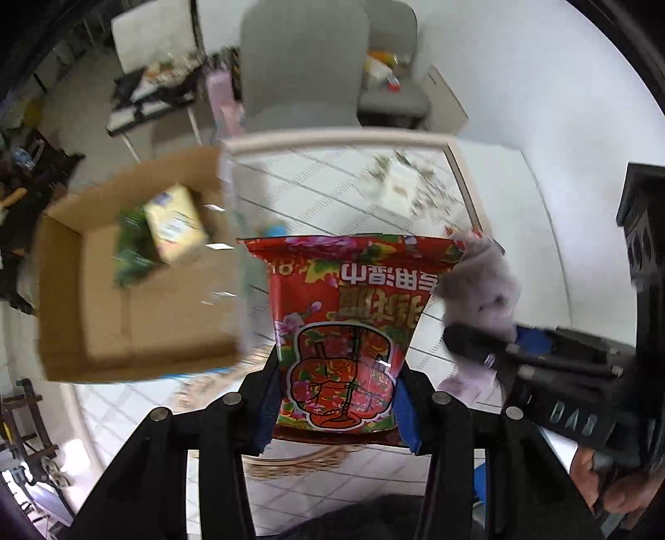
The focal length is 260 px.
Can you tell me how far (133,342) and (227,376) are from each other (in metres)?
0.158

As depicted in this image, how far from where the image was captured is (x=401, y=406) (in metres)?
0.090

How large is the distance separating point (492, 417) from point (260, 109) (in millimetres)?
938

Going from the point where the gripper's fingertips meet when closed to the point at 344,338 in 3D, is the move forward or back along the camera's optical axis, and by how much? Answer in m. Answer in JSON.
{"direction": "back", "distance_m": 0.037}

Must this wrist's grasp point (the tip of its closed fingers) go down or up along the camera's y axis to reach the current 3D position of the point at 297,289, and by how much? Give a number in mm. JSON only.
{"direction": "up", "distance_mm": 32}

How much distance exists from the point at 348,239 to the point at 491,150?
64.6 cm

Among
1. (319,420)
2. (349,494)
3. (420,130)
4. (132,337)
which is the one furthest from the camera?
(420,130)

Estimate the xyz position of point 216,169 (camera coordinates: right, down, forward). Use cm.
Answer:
(-15.8, -15.2, 29.1)

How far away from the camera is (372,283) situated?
0.087m

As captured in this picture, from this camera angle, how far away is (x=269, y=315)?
33.6cm

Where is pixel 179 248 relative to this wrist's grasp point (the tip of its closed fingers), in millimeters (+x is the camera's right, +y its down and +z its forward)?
(-194, -78, 144)

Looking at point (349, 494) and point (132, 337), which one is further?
point (349, 494)

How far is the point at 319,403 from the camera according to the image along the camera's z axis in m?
0.102

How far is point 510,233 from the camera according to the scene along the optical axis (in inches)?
17.58

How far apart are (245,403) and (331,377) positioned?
3.6 cm

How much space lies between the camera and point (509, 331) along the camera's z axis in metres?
0.143

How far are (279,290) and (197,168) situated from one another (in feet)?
0.953

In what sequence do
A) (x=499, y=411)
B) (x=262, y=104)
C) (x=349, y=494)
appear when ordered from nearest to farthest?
(x=349, y=494) < (x=499, y=411) < (x=262, y=104)

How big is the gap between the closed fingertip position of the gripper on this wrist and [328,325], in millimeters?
43

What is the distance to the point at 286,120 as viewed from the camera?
712mm

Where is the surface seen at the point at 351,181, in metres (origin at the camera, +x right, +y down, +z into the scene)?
(0.027, -0.164, 0.391)

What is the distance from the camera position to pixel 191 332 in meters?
0.304

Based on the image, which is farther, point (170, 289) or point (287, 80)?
point (287, 80)

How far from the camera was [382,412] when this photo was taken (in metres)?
0.104

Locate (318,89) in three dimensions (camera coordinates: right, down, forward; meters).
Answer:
(-0.053, -0.649, 0.672)

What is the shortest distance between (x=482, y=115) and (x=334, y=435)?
98.7cm

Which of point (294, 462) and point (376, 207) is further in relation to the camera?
point (376, 207)
